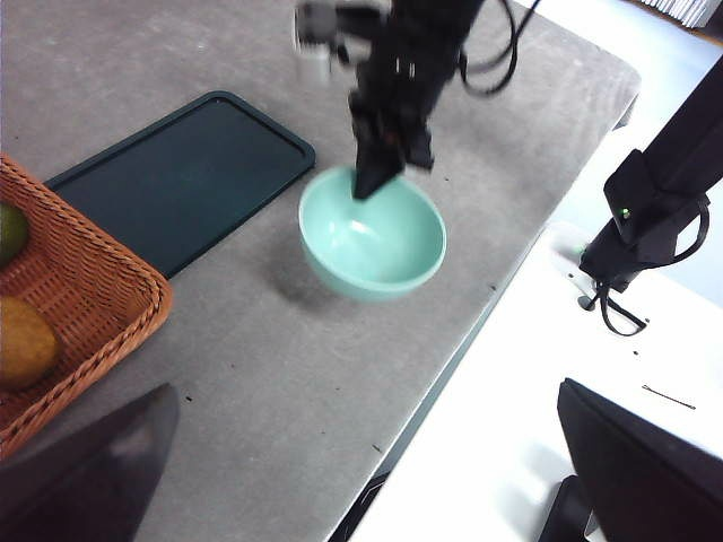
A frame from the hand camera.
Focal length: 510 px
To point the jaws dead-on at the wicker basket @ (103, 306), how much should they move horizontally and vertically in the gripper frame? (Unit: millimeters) 228 millimeters to the left, 110 millimeters down
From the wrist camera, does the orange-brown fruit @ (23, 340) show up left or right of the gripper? left
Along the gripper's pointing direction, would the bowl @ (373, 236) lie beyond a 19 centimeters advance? yes
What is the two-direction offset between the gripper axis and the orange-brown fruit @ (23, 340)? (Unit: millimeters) 247 millimeters to the left, 102 millimeters down
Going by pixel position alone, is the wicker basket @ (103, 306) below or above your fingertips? above
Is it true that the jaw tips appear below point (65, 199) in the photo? yes
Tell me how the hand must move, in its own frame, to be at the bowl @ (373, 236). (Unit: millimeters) 2 millimeters to the right, 73 millimeters down, 378 millimeters forward
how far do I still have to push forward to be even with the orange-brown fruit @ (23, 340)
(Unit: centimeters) 22.0 centimeters
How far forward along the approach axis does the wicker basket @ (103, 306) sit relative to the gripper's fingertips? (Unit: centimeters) 29.6 centimeters
